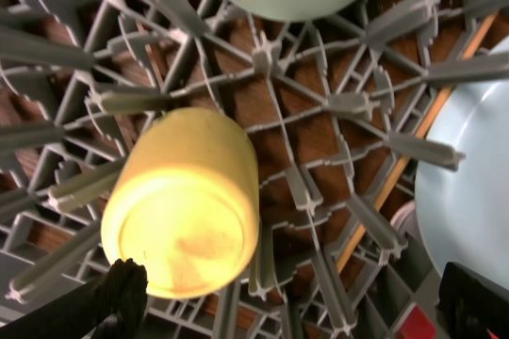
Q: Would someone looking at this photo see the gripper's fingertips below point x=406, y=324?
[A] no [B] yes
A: A
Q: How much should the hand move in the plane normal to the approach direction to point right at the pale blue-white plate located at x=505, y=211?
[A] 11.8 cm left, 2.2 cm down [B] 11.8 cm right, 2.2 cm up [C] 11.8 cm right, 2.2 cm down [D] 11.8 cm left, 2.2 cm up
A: C
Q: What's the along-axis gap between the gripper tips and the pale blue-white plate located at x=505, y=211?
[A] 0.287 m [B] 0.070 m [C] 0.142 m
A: B
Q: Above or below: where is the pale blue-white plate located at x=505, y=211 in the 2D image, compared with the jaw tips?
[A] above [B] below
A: A
